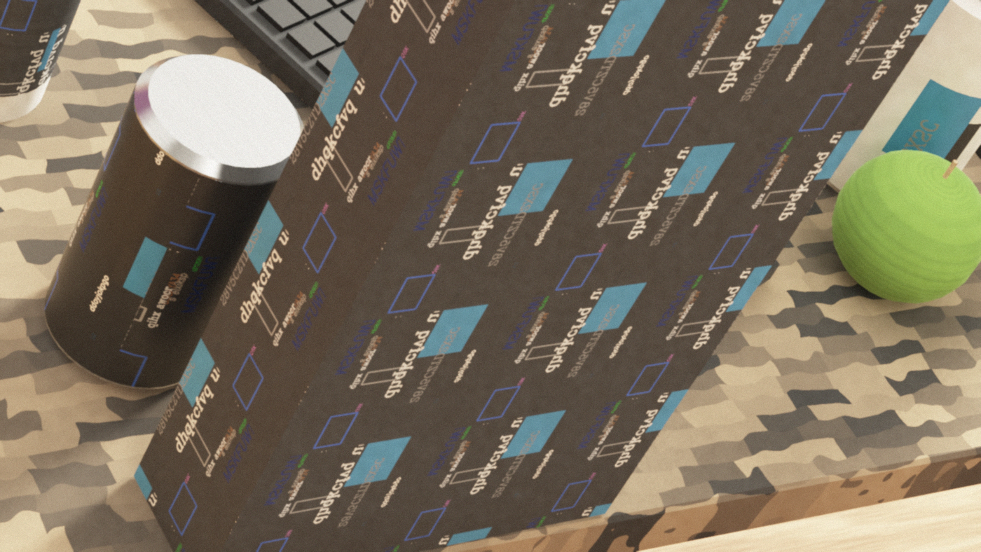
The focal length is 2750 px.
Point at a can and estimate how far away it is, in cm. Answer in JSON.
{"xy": [169, 218], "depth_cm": 99.1}
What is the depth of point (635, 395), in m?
1.044
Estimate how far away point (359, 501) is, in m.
1.002
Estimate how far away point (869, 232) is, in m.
1.249
